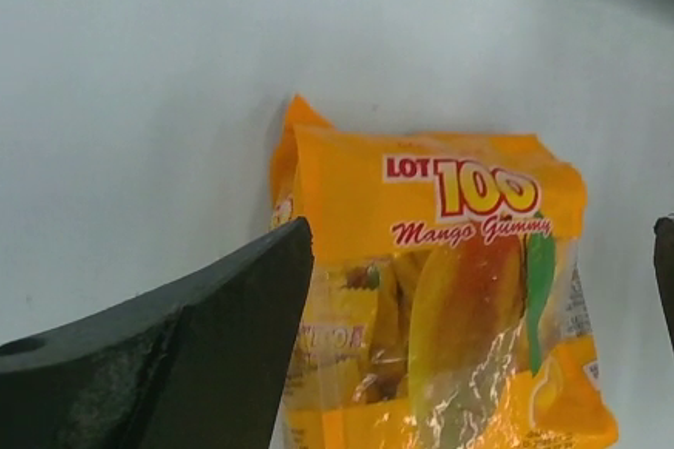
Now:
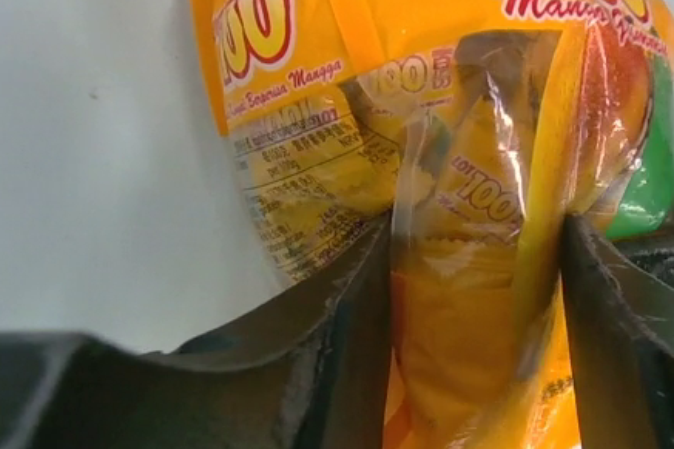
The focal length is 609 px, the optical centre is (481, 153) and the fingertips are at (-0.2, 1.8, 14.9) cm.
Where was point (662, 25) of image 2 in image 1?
[556, 200]
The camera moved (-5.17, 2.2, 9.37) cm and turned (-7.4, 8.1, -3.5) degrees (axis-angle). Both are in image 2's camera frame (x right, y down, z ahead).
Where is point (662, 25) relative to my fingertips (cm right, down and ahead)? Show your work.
Match in image 1: (556, 200)
Lens distortion: small
Without the rotation = (556, 200) rotated by (7.4, -8.1, 3.5) degrees = (469, 123)
Shift in x = 469 − 662 = -193 px
Pixels from centre = 469 − 481 = -12 px
Depth = (focal length × move right − pixels from centre × move ahead) ÷ shift = (609 × (-5.17) − (-12) × 9.37) ÷ (-193) = (-3148.53 − (-112.44)) ÷ (-193) = -3036.09 ÷ (-193) = 15.7 cm
Right of the camera = (x − centre x) × depth ÷ focal length = (662 − 481) × 15.7 ÷ 609 = 4.7 cm
Down from the camera = (y − centre y) × depth ÷ focal length = (25 − 153) × 15.7 ÷ 609 = -3.3 cm
From the fingertips = (right, down, depth) − fingertips = (4.7, -3.3, 15.7) − (-0.2, 1.8, 14.9) = (4.9, -5.1, 0.8) cm
Between the fingers? no
